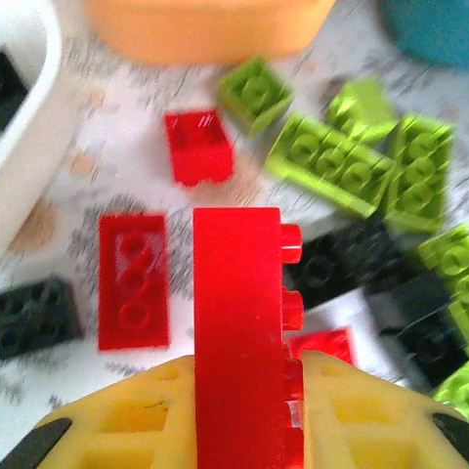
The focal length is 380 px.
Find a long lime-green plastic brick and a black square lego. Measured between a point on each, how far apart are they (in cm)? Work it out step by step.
Long lime-green plastic brick: at (313, 155), depth ~ 20.5 cm
Black square lego: at (35, 317), depth ~ 17.0 cm
Difference across the image ~ 15.3 cm
Depth difference = 20.5 - 17.0 = 3.5 cm
Straight-line distance = sqrt(difference across the image**2 + depth difference**2) = sqrt(15.3**2 + 3.5**2) = 15.7 cm
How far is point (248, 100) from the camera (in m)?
0.21
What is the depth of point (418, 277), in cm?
18.5
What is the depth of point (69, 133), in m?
0.20
